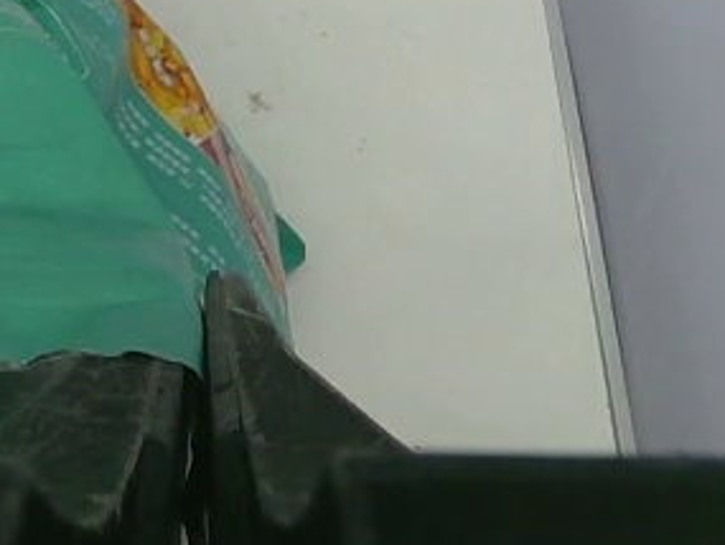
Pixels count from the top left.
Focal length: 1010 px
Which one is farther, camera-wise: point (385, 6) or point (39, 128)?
point (385, 6)
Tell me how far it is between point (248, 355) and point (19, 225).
about 4.4 cm
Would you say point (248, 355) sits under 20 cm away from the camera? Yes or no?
yes
